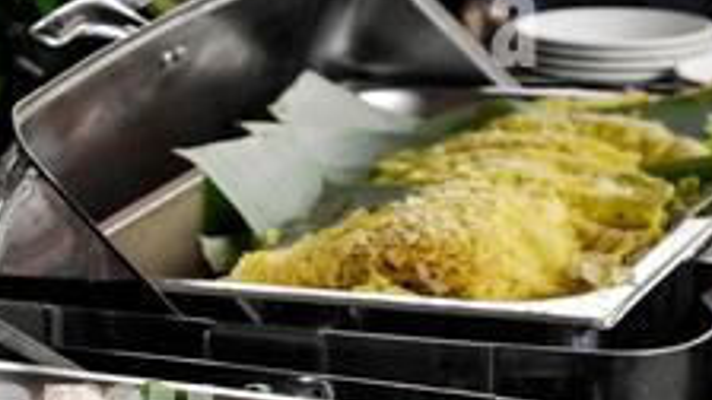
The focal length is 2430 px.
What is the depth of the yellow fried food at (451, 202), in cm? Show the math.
Endpoints: (234, 265), (681, 202)
Actual span ≈ 31.9 cm
Apparent span = √((681 - 234)² + (265 - 202)²) = 451 px
Distance = focal length × actual span / apparent span = 2430 × 31.9 / 451 = 171.9 cm
